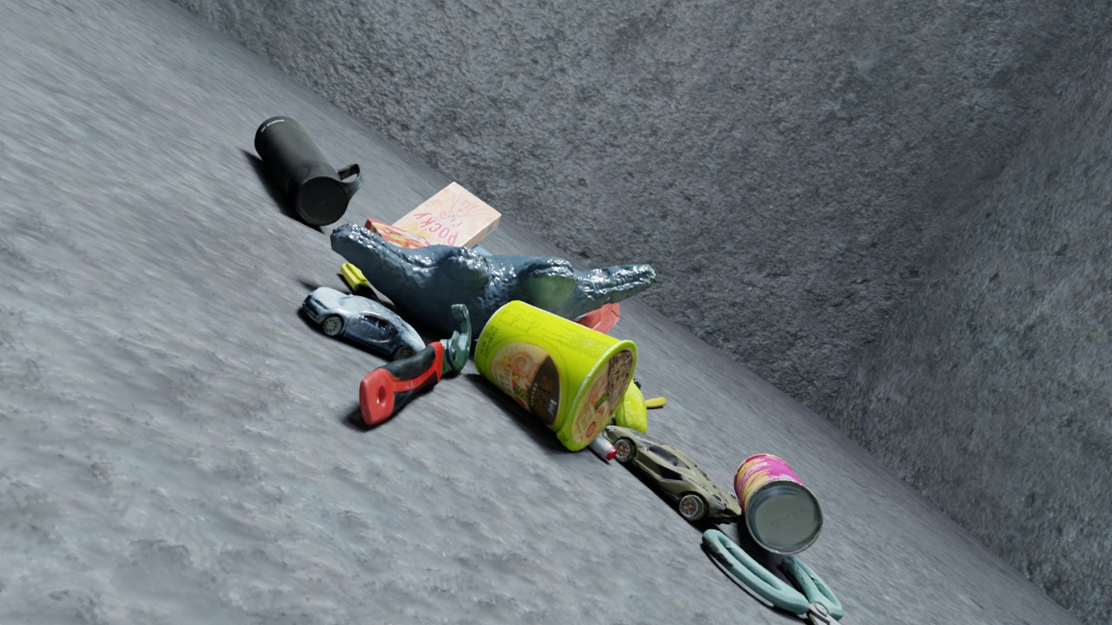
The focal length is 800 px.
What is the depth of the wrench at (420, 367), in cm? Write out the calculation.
Edges: (360, 415), (471, 326)
Physical span across the line of sight ≈ 11.0 cm
Apparent span = √((471 - 360)² + (415 - 326)²) = 142 px
Distance from the camera = focal length × physical span / apparent span = 800 × 11.0 / 142 = 62.0 cm
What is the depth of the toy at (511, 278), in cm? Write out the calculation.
Edges: (328, 237), (655, 280)
Physical span across the line of sight ≈ 33.4 cm
Apparent span = √((655 - 328)² + (280 - 237)²) = 330 px
Distance from the camera = focal length × physical span / apparent span = 800 × 33.4 / 330 = 81.0 cm
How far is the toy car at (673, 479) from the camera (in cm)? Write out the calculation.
Edges: (614, 425), (723, 518)
Physical span across the line of sight ≈ 14.1 cm
Apparent span = √((723 - 614)² + (518 - 425)²) = 143 px
Distance from the camera = focal length × physical span / apparent span = 800 × 14.1 / 143 = 78.9 cm
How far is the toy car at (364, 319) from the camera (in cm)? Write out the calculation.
Edges: (303, 300), (425, 346)
Physical span across the line of sight ≈ 10.4 cm
Apparent span = √((425 - 303)² + (346 - 300)²) = 130 px
Distance from the camera = focal length × physical span / apparent span = 800 × 10.4 / 130 = 64.0 cm
